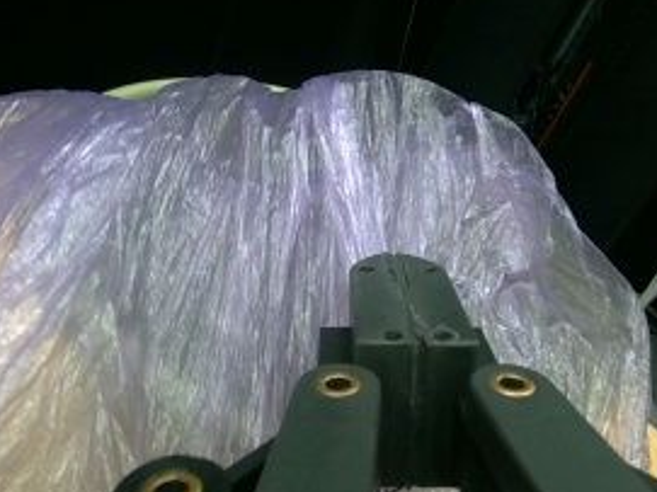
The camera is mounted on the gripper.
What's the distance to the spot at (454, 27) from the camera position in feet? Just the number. 5.1
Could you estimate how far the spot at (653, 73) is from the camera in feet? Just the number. 5.3
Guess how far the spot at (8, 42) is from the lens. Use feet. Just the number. 4.4
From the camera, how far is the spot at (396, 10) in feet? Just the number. 5.0
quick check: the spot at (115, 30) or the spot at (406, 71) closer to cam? spot at (115, 30)
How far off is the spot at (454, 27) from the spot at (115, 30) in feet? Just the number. 3.1
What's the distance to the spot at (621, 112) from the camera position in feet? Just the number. 5.7
